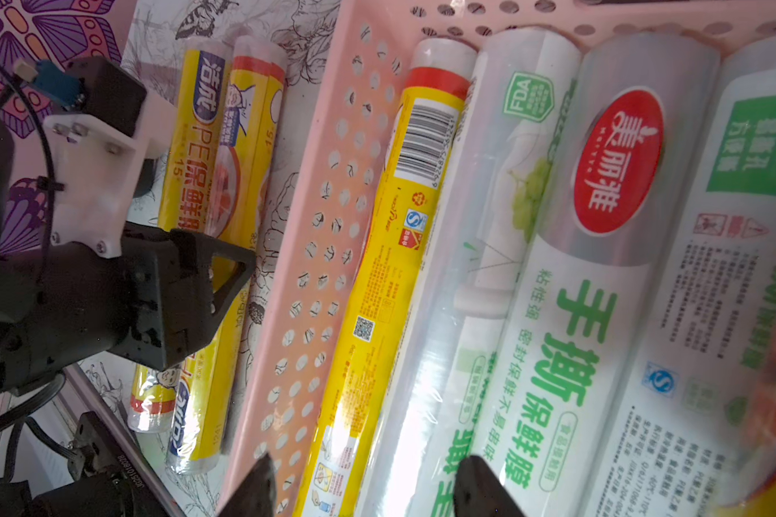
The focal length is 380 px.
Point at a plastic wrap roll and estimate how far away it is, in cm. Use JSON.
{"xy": [529, 61], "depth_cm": 16.5}
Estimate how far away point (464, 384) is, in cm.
17.3
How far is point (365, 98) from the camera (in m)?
0.195
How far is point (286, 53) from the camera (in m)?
0.302
